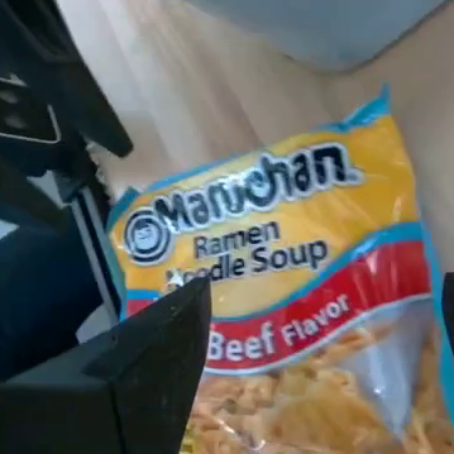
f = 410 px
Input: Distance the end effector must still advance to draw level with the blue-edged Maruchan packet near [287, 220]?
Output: 2.6 cm
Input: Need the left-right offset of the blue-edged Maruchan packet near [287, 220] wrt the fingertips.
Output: left 1.2 cm
